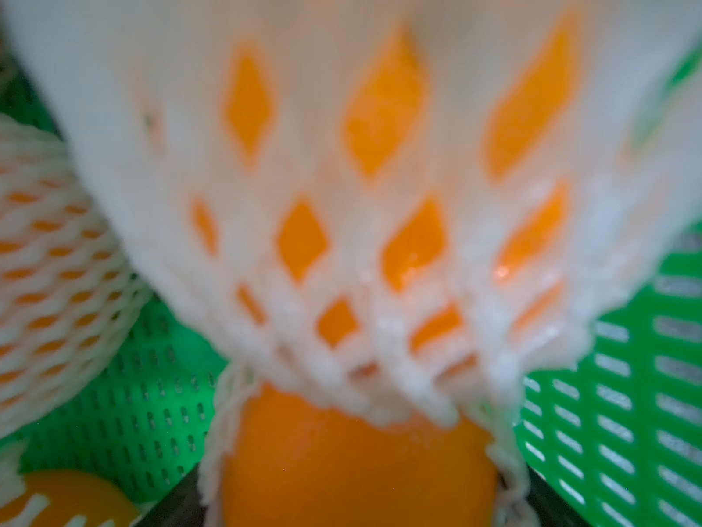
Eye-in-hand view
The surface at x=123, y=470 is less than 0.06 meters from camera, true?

no

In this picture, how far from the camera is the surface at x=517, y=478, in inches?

approximately 2.6 inches

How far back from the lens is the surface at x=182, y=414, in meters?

approximately 0.117 meters

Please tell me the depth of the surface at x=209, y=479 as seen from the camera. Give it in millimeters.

approximately 68 millimeters

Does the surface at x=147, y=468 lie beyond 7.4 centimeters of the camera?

yes

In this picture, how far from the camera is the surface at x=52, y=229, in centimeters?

approximately 7.8 centimeters

